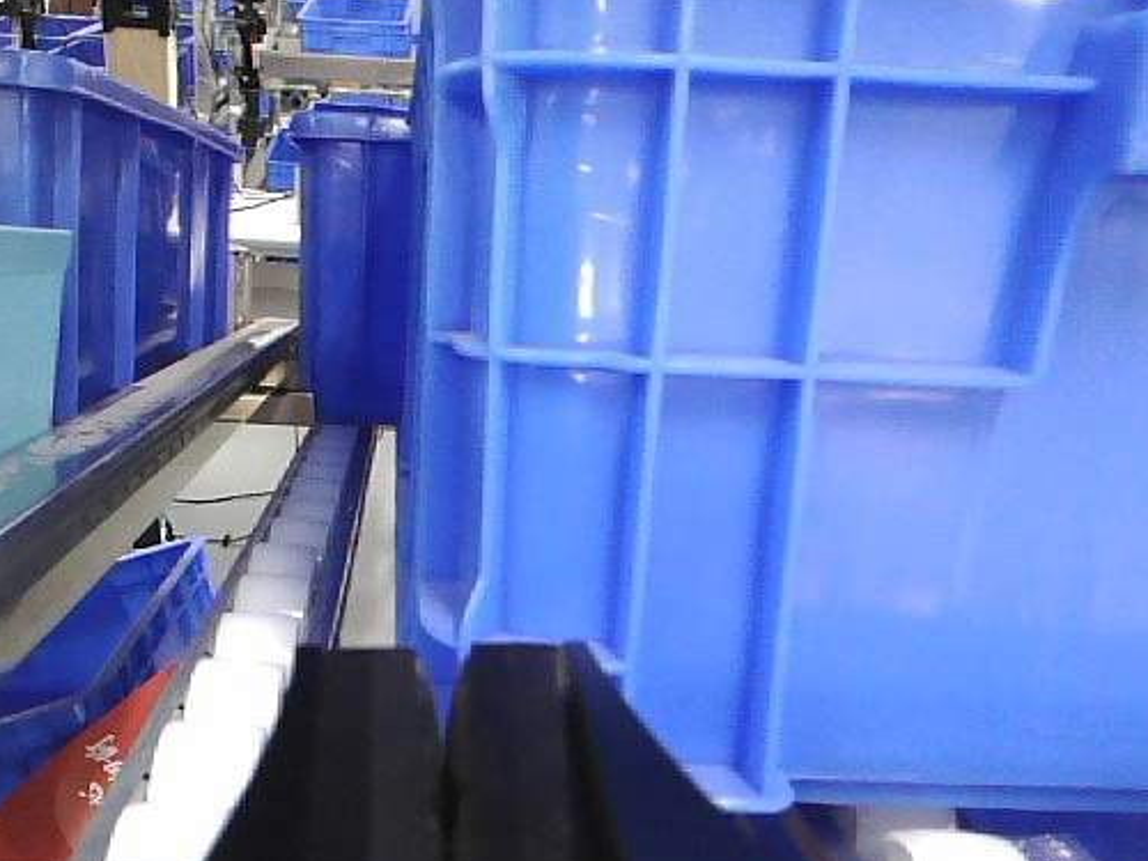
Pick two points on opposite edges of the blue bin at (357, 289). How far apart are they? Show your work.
Actual span ≈ 18.9 cm
Edge pixels: (351, 112), (363, 424)
Span in pixels = √((363 − 351)² + (424 − 112)²) = 312 px
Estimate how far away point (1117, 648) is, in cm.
24.1
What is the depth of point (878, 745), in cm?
24.0
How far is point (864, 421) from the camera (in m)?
0.218
